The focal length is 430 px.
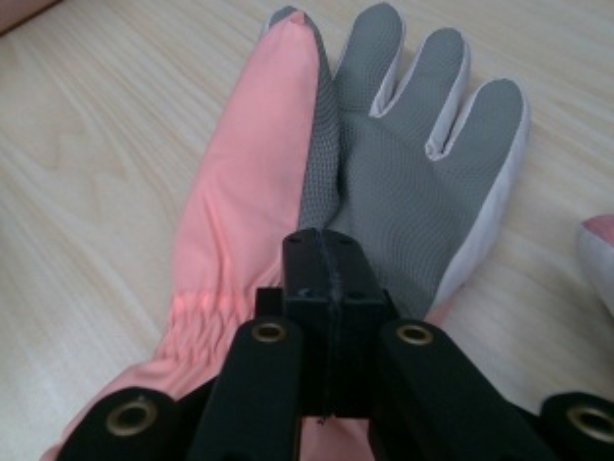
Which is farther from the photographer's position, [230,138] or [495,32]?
[495,32]

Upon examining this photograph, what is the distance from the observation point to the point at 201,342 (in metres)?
0.11

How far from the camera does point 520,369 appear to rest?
0.15 metres

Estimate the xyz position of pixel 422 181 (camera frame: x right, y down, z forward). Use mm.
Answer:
(40, -17, 151)

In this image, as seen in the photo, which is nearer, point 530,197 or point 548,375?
point 548,375

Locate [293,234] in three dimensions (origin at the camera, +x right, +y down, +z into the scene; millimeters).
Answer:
(-4, 1, 116)

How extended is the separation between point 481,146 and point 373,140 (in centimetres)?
3.9

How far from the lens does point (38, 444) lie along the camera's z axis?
0.14 m

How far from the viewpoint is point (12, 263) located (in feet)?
0.57

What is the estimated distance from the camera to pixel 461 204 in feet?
0.49

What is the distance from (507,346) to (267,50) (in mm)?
128

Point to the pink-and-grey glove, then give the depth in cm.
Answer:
(367, 163), 14.9 cm

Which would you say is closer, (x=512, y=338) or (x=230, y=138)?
(x=230, y=138)

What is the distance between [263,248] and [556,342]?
109 mm

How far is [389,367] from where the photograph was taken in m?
0.07

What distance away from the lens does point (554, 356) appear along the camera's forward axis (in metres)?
0.15

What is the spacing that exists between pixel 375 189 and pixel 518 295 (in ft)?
0.23

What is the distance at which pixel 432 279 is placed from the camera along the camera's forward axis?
0.12 metres
